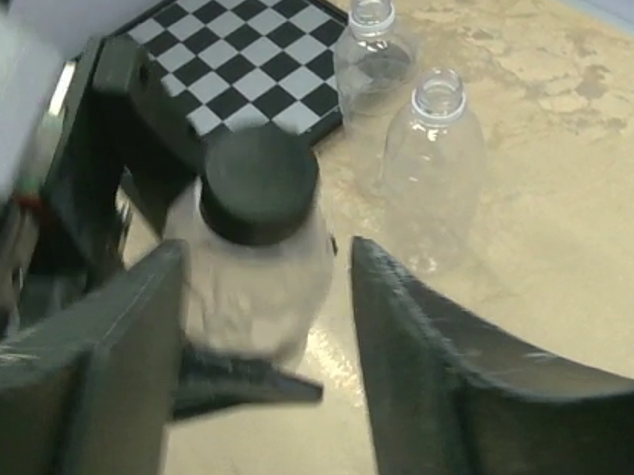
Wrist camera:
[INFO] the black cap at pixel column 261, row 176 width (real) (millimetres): 27
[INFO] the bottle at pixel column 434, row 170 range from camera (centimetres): 38.1
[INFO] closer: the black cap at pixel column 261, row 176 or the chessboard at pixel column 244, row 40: black cap
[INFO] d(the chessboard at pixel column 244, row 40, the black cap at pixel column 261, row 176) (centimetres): 56.3
